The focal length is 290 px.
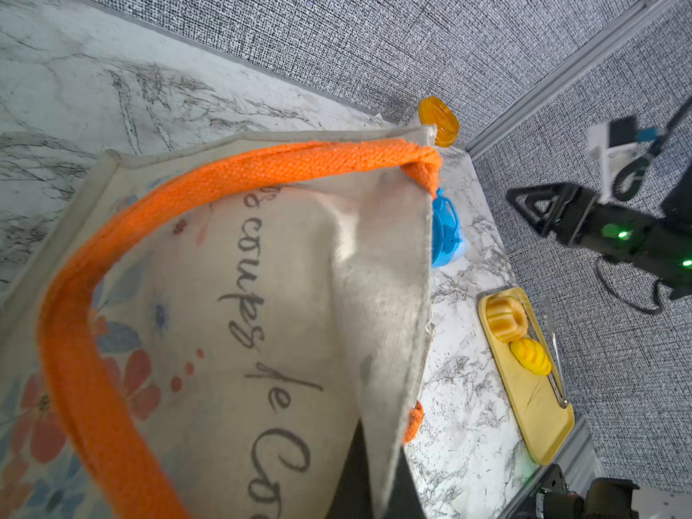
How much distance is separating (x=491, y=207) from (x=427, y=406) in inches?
24.09

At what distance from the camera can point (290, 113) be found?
476 mm

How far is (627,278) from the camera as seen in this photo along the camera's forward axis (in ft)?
1.886

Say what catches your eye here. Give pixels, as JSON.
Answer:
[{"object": "orange handle", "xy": [81, 314]}]

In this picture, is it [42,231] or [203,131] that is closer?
[42,231]

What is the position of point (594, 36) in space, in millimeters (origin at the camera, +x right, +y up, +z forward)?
(543, 458, 596)

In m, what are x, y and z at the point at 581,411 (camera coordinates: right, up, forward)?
(0.567, -0.342, 0.642)

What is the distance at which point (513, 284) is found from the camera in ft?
2.232

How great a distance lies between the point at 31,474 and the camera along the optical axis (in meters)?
0.171

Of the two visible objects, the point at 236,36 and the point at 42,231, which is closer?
the point at 42,231

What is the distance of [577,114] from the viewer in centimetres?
64.1

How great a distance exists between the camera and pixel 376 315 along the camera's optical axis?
0.091 meters

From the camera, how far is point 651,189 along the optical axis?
1.786ft

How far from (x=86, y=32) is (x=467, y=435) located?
0.688 meters

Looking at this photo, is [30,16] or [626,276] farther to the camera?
[626,276]

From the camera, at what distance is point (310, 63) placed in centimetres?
51.8

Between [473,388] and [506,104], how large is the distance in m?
0.674

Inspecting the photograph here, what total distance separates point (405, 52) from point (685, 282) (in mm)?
527
